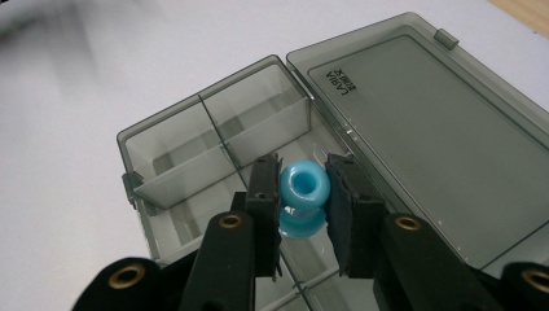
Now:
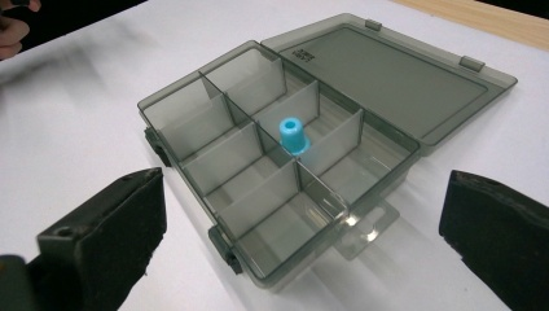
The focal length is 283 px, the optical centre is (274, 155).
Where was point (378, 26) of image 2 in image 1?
[453, 44]
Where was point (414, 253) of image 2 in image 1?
out of view
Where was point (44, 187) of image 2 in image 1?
[17, 205]
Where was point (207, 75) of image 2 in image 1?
[209, 99]
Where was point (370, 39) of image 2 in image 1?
[437, 61]
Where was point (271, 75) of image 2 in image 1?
[292, 115]
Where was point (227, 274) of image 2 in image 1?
out of view
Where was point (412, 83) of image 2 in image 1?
[482, 150]
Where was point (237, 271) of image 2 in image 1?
out of view
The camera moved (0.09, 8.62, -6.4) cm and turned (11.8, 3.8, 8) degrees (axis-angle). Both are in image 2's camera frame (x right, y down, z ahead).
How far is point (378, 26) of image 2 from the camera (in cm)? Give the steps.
In image 1: (453, 44)
Lens distortion: small
With the camera's turn undone = (453, 44) rotated by (-11.8, -3.8, -8) degrees = (406, 90)
Disparity in y = 90 - 26 = 64 px
Pixels from centre = 90 - 155 = -65 px
Depth = (focal length * move down - pixels from centre * move ahead) / disparity = (283 * 8.62 - (-65) * (-6.4)) / 64 = (2439.46 - 416) / 64 = 2023.46 / 64 = 31.6 cm
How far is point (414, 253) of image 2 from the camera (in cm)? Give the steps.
In image 1: out of view, so can't triangulate
Depth by eye: about 17.8 cm
